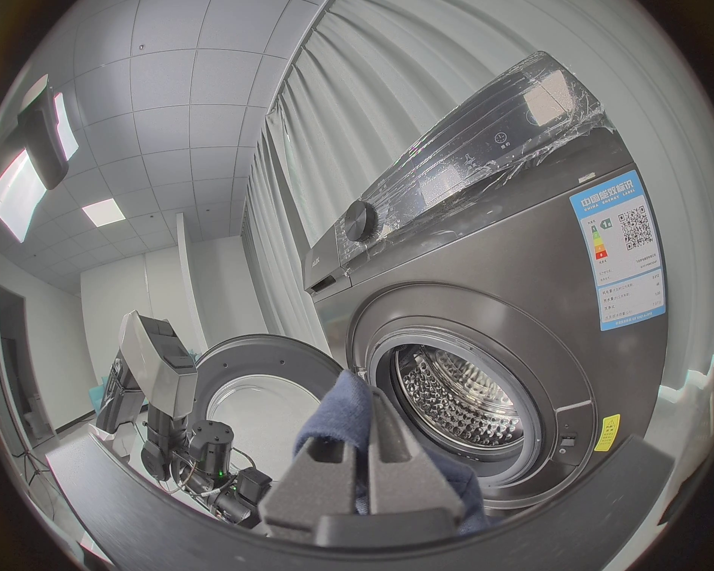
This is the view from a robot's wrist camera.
the spot at pixel column 218, row 228 camera depth: 132 inches
camera distance the spot at pixel column 225, row 209 minus the spot at pixel column 427, row 339: 106 inches
farther target (the spot at pixel column 229, row 320, the spot at pixel column 428, row 168): the spot at pixel column 229, row 320
